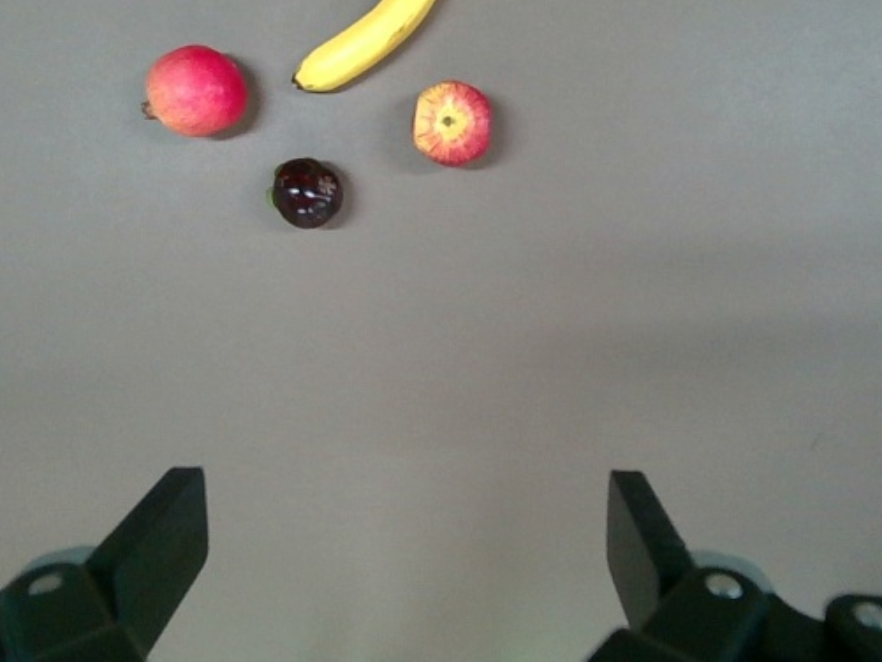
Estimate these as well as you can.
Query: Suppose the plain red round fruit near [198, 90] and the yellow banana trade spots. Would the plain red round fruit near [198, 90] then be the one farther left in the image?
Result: No
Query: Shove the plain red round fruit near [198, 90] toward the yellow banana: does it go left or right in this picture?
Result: Right
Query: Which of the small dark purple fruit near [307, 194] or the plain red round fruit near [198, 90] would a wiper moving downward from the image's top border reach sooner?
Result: The plain red round fruit
